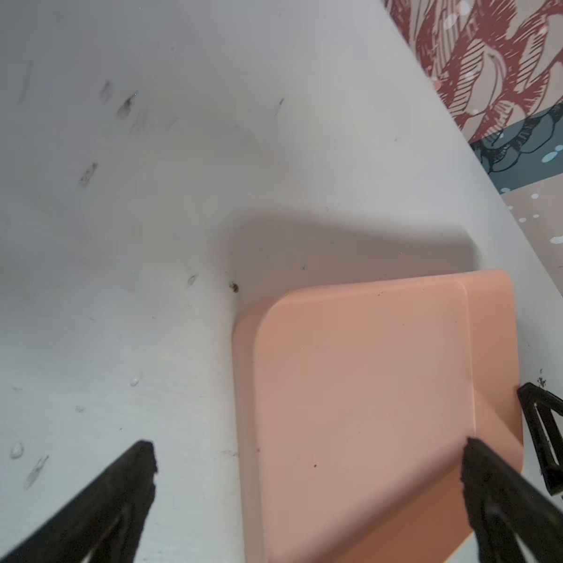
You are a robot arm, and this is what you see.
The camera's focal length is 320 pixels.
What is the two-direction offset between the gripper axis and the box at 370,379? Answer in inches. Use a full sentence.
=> The gripper should go 2 inches to the right and 3 inches down.
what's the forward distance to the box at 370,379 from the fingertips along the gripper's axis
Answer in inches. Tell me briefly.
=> 5 inches.
